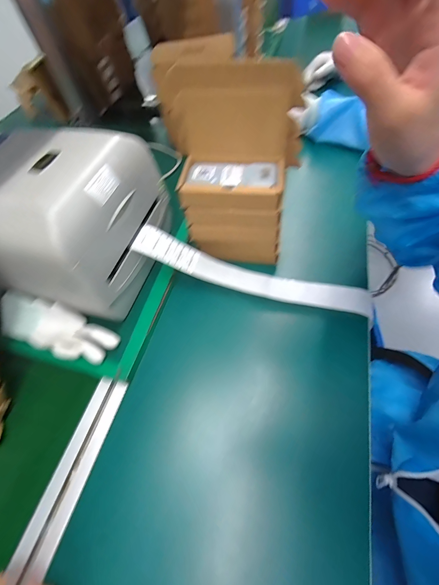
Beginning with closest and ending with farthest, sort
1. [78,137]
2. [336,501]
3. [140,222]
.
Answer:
[78,137], [140,222], [336,501]

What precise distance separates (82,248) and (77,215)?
0.034m

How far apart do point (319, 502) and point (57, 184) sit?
60.1 centimetres

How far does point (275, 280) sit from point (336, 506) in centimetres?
39.1

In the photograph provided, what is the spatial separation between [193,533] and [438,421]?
34.7 centimetres

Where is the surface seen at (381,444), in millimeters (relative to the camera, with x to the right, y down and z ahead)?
(228, 214, 371)

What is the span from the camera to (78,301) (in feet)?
1.142

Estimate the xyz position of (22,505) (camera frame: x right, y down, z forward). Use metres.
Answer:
(-0.271, 0.293, 0.361)

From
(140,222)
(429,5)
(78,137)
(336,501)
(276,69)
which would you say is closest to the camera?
(429,5)

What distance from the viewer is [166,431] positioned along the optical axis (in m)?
0.445

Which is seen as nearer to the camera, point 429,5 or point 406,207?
point 429,5

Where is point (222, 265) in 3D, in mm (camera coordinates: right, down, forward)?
(5, -42, 401)

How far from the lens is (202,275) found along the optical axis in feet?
1.242

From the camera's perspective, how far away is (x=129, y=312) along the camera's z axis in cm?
38.7

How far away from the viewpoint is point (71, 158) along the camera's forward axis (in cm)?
29.2

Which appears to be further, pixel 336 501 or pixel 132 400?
pixel 336 501

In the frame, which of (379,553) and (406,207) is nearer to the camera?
(406,207)

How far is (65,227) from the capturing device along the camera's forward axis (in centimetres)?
26.3

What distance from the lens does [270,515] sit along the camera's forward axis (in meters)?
0.431

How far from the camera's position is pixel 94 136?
1.026 feet

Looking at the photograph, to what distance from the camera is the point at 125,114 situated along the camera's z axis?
0.776m

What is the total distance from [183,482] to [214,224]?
398 millimetres

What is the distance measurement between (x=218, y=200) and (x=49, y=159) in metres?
0.196
